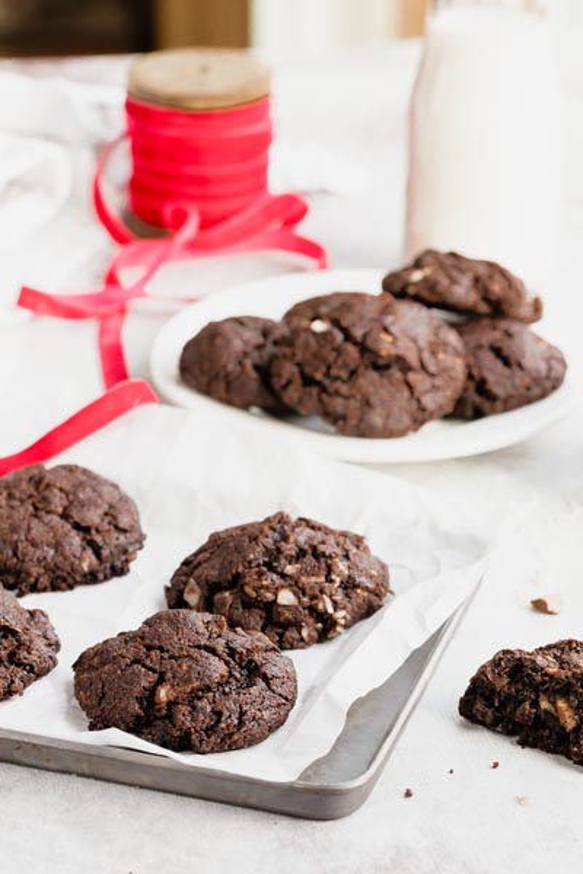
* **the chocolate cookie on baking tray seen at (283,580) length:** 8 cm
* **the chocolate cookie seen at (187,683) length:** 7 cm
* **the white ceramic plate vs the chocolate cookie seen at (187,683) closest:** the chocolate cookie
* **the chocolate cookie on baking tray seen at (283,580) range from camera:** 75 cm
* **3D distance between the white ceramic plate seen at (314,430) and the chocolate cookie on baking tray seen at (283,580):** 15 cm
